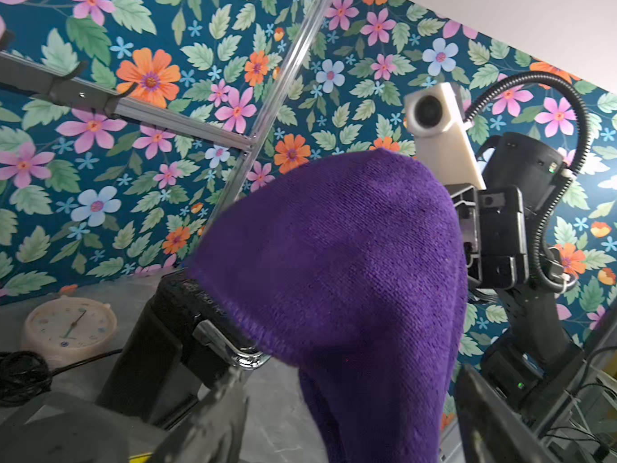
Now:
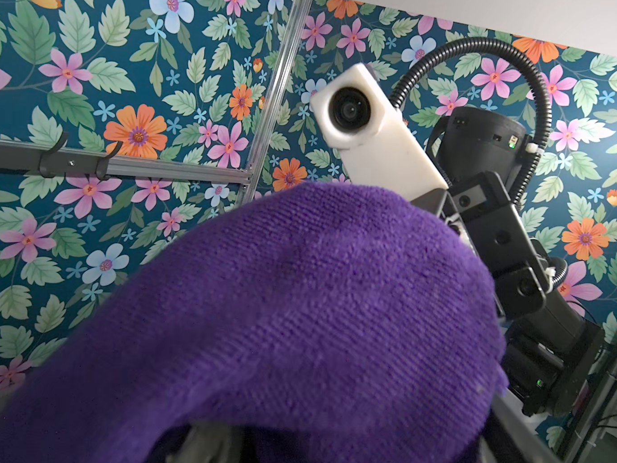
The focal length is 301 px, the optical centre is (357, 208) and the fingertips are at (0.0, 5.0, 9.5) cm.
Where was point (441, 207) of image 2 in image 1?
[460, 192]
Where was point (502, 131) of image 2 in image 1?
[545, 157]
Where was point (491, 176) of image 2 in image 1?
[513, 189]
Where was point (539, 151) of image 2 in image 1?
[571, 177]
